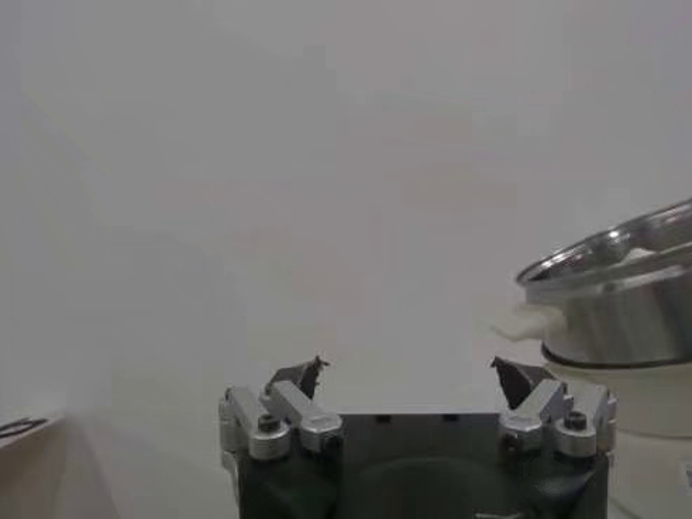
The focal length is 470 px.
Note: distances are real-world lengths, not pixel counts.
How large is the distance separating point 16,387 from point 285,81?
2.084 ft

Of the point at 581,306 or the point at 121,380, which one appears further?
the point at 121,380

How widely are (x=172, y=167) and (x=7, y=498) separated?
55.3 cm

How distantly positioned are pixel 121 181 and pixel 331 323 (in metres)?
0.370

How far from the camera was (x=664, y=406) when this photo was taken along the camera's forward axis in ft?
0.999

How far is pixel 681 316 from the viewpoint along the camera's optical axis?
0.916 feet

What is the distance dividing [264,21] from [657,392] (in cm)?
63.3

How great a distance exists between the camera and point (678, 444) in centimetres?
30.5

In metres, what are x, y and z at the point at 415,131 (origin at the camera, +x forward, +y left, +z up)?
(0.633, -0.096, 0.175)

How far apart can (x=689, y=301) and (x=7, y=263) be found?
86.8 centimetres

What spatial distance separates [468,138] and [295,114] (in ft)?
0.797

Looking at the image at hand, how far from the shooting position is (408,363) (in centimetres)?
67.6

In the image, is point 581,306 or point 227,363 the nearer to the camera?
point 581,306

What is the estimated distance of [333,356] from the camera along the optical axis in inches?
27.19

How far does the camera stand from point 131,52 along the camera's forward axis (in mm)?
678

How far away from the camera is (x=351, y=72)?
2.091ft

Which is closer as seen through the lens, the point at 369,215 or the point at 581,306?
the point at 581,306

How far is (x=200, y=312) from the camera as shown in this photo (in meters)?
0.711

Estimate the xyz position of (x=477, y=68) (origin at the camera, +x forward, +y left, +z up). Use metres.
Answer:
(0.610, -0.177, 0.256)

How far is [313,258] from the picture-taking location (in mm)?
677

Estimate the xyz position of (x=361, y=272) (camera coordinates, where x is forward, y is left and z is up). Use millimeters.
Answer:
(669, -24, -19)
